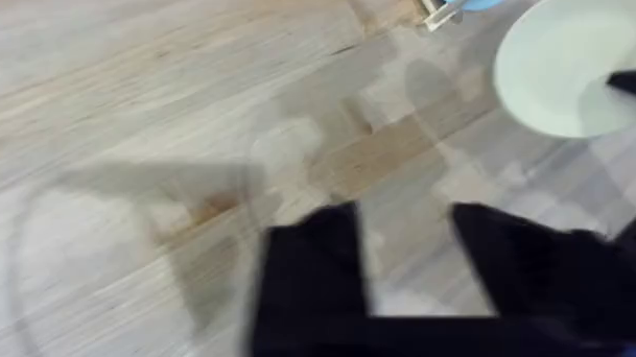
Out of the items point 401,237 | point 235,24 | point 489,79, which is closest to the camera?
point 235,24

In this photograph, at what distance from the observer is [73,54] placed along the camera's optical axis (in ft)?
1.010

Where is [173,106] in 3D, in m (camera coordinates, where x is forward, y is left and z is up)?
(0.334, 0.126, 0.063)

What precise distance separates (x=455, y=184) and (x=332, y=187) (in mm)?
155

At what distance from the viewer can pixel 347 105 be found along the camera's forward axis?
1.301 feet

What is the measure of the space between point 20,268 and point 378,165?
325 millimetres

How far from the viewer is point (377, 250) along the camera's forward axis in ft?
1.303

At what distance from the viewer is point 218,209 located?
1.126 feet

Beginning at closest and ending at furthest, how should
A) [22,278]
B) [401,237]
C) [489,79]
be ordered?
[22,278], [401,237], [489,79]

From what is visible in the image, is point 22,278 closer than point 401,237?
Yes

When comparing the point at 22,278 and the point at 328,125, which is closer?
the point at 22,278

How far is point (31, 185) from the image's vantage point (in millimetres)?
294

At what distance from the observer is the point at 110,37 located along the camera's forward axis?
12.51 inches

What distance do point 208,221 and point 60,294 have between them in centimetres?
12.4

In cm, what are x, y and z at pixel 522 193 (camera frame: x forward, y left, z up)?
(47.7, -25.7, -1.9)

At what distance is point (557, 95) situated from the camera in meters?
0.311

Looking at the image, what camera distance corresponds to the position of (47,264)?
0.295m

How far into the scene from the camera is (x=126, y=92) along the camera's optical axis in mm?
321

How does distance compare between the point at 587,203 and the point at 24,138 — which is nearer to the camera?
the point at 24,138

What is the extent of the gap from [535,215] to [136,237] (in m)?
0.458

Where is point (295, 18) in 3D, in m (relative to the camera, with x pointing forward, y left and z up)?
(0.381, 0.023, 0.159)

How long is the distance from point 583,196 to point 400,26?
1.124 feet

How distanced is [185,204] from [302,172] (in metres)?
0.113
